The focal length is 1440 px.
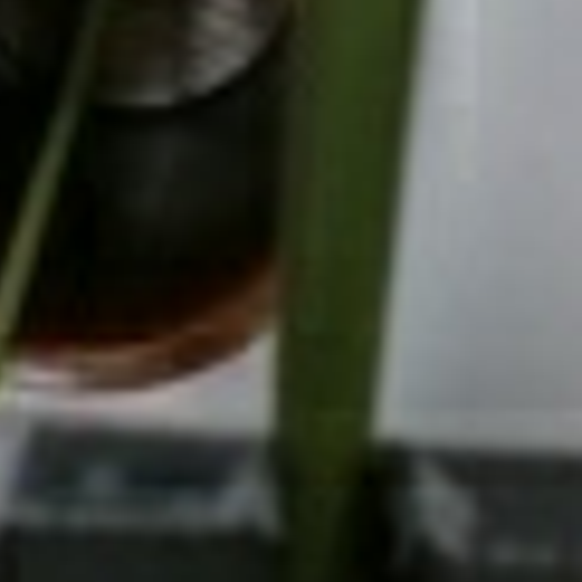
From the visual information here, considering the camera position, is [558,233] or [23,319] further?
[558,233]

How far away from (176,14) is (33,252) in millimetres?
125

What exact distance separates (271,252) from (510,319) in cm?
17.8

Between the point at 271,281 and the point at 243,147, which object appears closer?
the point at 271,281

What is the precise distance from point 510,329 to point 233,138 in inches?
4.67

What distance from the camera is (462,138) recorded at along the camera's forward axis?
1.210ft

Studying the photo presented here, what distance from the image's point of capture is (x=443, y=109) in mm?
366

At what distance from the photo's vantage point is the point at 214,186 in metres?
0.28

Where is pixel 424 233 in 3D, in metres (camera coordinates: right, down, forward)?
(0.035, -0.015, 0.380)

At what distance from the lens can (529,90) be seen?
364 mm

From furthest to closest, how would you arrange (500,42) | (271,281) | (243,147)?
(500,42), (243,147), (271,281)

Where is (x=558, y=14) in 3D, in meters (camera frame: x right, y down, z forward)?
(0.065, -0.067, 0.356)

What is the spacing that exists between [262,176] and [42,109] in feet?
0.25

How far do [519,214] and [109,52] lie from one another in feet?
0.37

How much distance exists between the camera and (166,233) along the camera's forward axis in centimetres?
26.7

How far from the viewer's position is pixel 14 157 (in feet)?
0.94

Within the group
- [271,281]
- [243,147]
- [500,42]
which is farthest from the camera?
[500,42]

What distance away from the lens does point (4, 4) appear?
33.6cm

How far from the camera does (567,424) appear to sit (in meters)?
0.41

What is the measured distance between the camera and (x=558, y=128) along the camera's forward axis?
1.207ft

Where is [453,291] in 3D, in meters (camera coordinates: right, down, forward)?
(0.043, 0.000, 0.386)

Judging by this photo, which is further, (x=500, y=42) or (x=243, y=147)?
(x=500, y=42)

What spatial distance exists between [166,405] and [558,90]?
135mm
